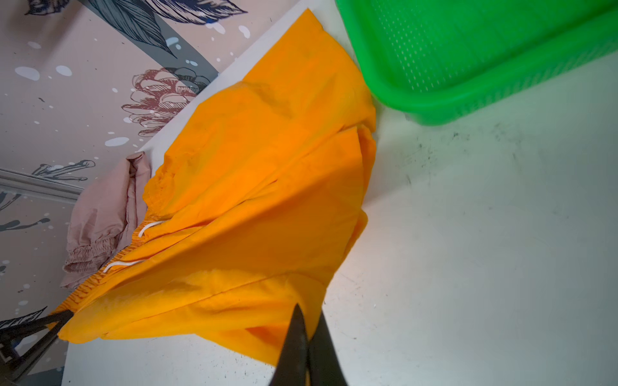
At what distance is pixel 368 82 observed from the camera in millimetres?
205

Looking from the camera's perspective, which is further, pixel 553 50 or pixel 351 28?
pixel 351 28

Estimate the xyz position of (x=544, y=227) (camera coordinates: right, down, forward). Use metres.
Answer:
(0.208, 0.031, 0.190)

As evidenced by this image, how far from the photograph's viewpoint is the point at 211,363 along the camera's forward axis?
32.0 centimetres

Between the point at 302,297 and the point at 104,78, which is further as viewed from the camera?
the point at 104,78

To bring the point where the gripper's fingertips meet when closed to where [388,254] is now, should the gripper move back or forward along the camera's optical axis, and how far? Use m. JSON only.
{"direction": "forward", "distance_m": 0.151}

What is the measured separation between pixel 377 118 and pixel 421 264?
0.590 feet

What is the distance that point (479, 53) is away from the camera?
0.823 feet

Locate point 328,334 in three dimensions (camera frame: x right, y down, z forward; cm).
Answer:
(0.7, 4.6, 7.4)

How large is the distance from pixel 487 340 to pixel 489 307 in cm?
2.6

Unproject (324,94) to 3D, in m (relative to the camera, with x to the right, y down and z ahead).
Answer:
(0.024, -0.133, 0.324)

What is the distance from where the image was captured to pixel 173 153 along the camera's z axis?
46.9cm

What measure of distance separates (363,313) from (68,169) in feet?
2.989

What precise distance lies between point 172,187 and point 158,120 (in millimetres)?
278

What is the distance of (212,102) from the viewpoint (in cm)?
44.3

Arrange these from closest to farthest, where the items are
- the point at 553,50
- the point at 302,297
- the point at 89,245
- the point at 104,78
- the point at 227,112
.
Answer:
the point at 302,297, the point at 553,50, the point at 227,112, the point at 104,78, the point at 89,245

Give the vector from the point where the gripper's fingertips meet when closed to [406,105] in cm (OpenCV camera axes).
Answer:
(8.3, -11.7, 8.8)

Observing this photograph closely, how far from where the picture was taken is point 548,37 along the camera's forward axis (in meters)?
0.224

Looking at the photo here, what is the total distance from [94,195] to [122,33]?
1.354 feet

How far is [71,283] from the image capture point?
56.1cm

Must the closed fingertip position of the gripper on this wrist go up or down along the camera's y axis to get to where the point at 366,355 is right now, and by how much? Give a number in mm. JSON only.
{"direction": "down", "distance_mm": 114}

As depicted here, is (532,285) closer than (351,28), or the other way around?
(532,285)

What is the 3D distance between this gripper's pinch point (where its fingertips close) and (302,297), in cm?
0.6

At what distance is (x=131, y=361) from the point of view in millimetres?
406

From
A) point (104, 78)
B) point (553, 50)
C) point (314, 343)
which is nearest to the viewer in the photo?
point (314, 343)

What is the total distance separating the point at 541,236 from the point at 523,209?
2.4cm

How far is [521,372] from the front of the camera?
17.4 cm
